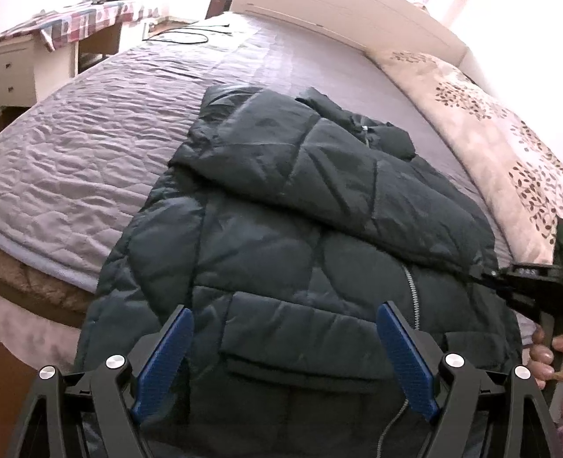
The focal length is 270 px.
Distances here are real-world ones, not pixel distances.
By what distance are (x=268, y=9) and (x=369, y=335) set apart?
6.575 feet

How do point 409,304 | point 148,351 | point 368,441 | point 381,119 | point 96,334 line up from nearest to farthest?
point 148,351 < point 96,334 < point 368,441 < point 409,304 < point 381,119

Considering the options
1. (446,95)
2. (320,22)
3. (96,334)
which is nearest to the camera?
(96,334)

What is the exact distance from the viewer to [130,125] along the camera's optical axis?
0.298 m

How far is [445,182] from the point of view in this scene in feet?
1.375

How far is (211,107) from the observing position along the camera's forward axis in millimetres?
265

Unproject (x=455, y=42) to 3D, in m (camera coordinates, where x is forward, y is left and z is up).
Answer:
(1.390, -1.360, 1.501)

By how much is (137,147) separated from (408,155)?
0.446 meters

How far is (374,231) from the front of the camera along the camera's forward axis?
0.826 ft

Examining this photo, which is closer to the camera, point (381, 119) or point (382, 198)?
point (382, 198)

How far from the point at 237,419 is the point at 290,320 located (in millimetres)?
77

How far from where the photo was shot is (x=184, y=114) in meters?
0.347

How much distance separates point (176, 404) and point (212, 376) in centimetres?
3.1

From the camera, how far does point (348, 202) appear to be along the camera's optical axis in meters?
0.250

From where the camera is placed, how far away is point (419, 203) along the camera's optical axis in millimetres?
310

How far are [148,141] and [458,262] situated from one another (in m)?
0.412

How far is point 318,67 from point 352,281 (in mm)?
827

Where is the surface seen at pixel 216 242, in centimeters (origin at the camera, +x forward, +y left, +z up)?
(19.2, 4.8, -0.9)

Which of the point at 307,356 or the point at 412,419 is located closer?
the point at 307,356

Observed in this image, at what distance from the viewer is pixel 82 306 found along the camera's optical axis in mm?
158

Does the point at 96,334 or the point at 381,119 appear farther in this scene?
the point at 381,119

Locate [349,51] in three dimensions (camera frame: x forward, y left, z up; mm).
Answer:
(1411, -430, 1150)

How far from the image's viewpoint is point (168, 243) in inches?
7.02
